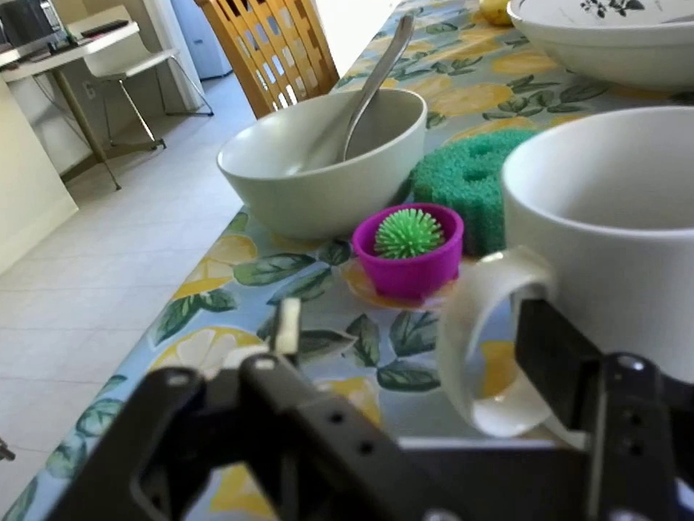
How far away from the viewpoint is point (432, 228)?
0.286 meters

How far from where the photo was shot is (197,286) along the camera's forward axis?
0.350 metres

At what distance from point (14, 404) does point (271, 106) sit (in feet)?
3.951

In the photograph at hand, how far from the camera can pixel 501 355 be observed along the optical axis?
239 millimetres

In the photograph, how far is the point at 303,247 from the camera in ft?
1.196

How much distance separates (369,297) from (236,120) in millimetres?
3316

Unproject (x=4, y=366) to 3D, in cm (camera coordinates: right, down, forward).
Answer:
(-112.2, 34.8, 167.5)

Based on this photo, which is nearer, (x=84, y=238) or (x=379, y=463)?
(x=379, y=463)

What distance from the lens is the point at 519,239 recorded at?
0.522 ft

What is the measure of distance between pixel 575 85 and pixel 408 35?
173 mm

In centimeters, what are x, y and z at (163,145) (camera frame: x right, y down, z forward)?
(-117.2, -73.7, 332.1)

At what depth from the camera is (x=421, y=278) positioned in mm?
271

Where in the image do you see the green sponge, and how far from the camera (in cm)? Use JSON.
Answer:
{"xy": [465, 170], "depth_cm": 31.8}

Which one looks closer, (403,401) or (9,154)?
(403,401)

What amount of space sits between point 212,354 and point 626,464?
237 mm

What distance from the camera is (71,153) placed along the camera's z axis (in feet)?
10.463

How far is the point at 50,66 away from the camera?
2.429 m

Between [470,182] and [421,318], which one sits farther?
[470,182]
